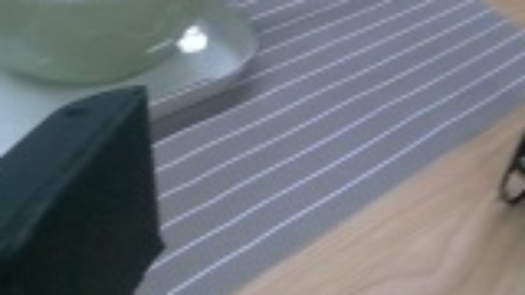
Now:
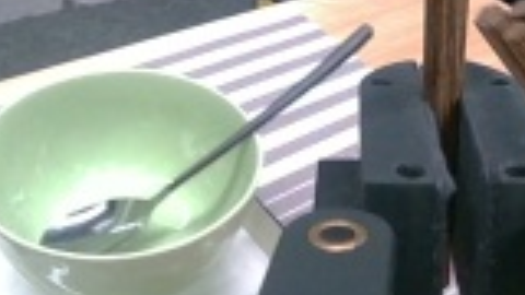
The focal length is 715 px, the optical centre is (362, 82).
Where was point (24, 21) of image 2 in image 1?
out of view
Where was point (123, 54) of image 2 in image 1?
out of view
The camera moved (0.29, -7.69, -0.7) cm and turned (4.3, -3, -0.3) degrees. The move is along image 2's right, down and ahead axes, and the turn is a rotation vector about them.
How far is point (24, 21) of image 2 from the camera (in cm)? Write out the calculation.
Match in image 1: out of view, so can't triangulate
Depth ≈ 145.4 cm
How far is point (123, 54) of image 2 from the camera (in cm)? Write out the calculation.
Match in image 1: out of view, so can't triangulate
Depth ≈ 47.7 cm
